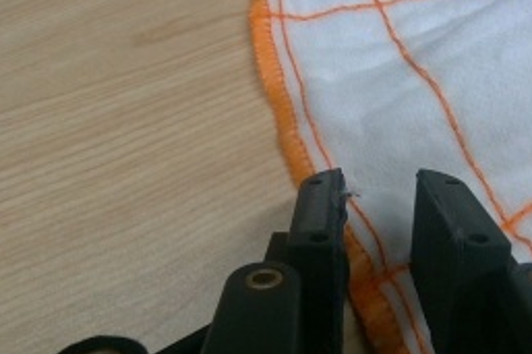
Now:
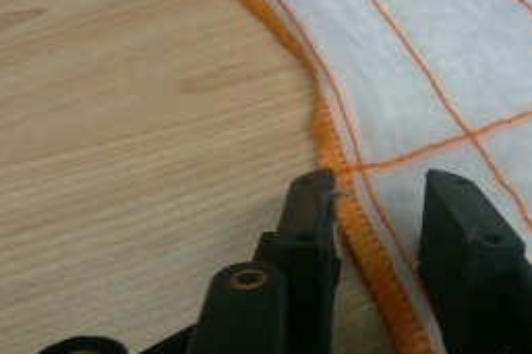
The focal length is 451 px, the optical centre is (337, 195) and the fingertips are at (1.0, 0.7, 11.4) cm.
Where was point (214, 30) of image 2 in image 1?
out of view
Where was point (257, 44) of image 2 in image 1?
out of view
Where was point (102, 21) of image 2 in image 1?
out of view
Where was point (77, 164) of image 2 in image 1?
[45, 112]
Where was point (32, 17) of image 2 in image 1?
out of view
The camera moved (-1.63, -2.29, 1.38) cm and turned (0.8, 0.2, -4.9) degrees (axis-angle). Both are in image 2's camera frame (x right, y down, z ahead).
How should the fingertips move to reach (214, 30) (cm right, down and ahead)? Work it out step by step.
Match in image 1: out of view, so can't triangulate
Depth by eye ≈ 15.0 cm
Right of the camera = (x − centre x) × depth / focal length = (214 − 337) × 15.0 / 451 = -4.1 cm
Down from the camera = (y − centre y) × depth / focal length = (30 − 195) × 15.0 / 451 = -5.5 cm
Offset = (right, down, depth) − fingertips = (-4.1, -5.5, 15.0) − (1.0, 0.7, 11.4) = (-5.1, -6.2, 3.6) cm
If I closed now, would that point be between the fingertips? no
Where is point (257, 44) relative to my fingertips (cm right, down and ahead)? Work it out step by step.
Match in image 1: out of view, so can't triangulate
Depth by eye ≈ 14.7 cm
Right of the camera = (x − centre x) × depth / focal length = (257 − 337) × 14.7 / 451 = -2.6 cm
Down from the camera = (y − centre y) × depth / focal length = (44 − 195) × 14.7 / 451 = -4.9 cm
Offset = (right, down, depth) − fingertips = (-2.6, -4.9, 14.7) − (1.0, 0.7, 11.4) = (-3.6, -5.6, 3.3) cm
If I closed now, would that point be between the fingertips? no
